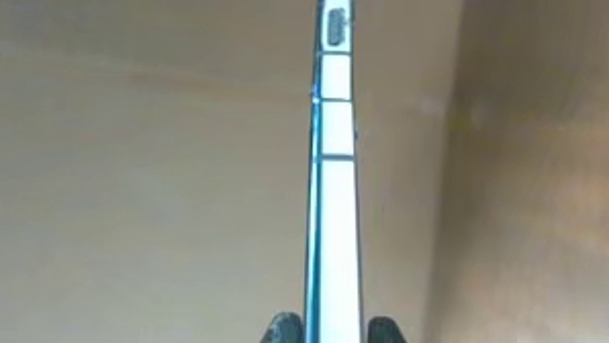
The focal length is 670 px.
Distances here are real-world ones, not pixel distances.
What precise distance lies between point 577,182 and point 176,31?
516 mm

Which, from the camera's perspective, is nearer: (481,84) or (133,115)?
(481,84)

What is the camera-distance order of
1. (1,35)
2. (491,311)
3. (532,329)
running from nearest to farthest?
(532,329) < (491,311) < (1,35)

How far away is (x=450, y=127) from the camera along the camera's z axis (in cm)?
81.6

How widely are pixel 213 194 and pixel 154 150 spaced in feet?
0.30

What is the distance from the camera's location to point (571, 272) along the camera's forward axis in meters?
0.53

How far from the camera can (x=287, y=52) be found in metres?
0.84

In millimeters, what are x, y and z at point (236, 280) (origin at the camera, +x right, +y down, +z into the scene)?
(-85, 136, 868)

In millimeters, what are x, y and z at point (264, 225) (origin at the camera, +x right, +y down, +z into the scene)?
(-49, 67, 865)

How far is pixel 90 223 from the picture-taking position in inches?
33.19

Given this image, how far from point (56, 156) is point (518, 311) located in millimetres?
563

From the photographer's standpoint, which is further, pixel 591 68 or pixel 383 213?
pixel 383 213

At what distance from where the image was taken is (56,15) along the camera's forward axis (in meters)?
0.81

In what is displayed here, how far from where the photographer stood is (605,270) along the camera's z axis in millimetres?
485

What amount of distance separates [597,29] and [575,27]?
3.4cm

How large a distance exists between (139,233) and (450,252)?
0.38m

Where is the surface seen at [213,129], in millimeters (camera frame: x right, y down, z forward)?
(-113, -54, 845)

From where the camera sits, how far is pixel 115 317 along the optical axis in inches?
33.77

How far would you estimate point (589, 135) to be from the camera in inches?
20.46

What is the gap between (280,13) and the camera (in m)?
0.84

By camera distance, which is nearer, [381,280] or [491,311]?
[491,311]

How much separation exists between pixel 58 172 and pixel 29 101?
9.3 cm

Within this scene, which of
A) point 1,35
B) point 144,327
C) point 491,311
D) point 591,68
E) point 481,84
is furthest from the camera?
point 144,327
